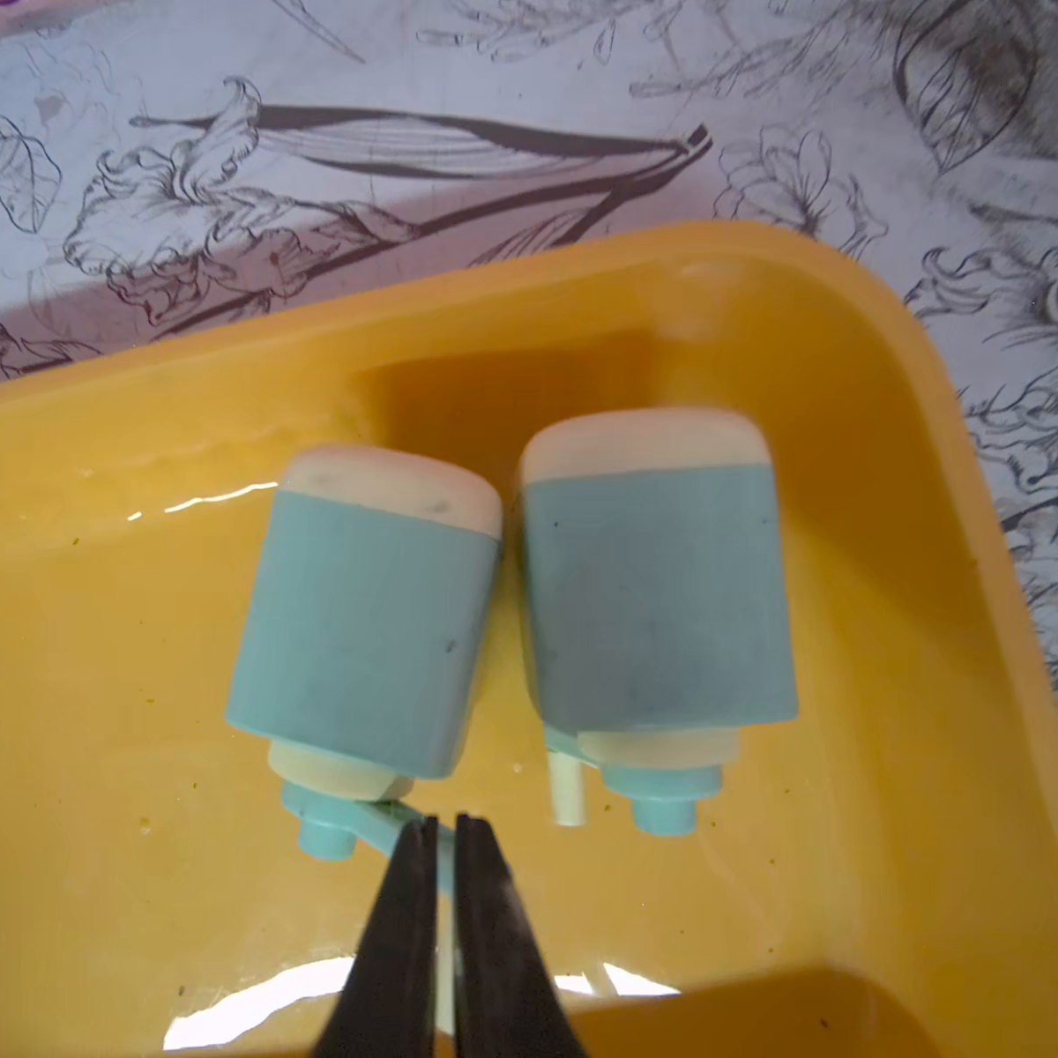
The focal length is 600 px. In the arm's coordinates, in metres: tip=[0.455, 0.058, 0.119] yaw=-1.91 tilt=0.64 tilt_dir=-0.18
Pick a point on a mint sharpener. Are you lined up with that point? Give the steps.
Mint sharpener: at (361, 622)
Where the gripper would land, going straight down: (483, 738)
Gap right in the image ~ -0.022 m
Gap up in the image ~ 0.035 m
Image right, in the arm's axes = (cos(yaw), sin(yaw)) = (cos(-1.91), sin(-1.91)) = (-0.333, -0.943)
Image up, in the arm's axes = (-sin(yaw), cos(yaw)) = (0.943, -0.333)
Move = gap right * image right + gap up * image up = -0.022 * (-0.333, -0.943) + 0.035 * (0.943, -0.333) = (0.040, 0.009) m
New position = tip + move = (0.455, 0.058) + (0.040, 0.009) = (0.495, 0.067) m
Length of the move = sqrt(0.040**2 + 0.009**2) = 0.041 m
Lined up (within 0.02 m)? 0.041 >= 0.02, so no
